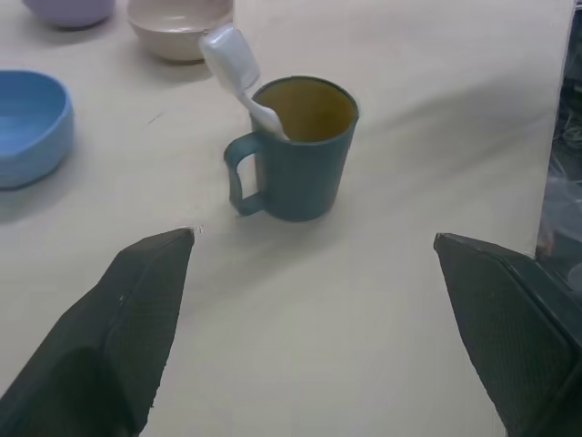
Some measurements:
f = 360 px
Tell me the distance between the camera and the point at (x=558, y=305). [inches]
2.5
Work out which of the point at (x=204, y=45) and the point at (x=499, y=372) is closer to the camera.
point at (x=499, y=372)
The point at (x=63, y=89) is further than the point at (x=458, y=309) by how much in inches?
9.4
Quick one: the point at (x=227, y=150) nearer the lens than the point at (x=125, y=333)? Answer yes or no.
no
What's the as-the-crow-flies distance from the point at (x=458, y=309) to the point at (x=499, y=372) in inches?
0.8
